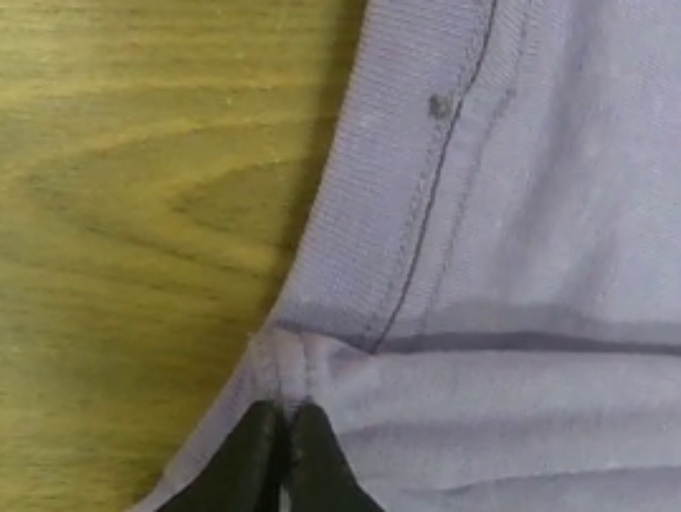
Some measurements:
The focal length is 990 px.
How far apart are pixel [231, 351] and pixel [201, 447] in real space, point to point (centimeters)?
Roughly 1.7 centimeters.
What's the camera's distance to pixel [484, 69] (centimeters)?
Roughly 15.5 centimeters.
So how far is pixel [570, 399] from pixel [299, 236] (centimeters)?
Roughly 5.4 centimeters.
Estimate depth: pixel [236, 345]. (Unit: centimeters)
Roughly 16.4 centimeters.
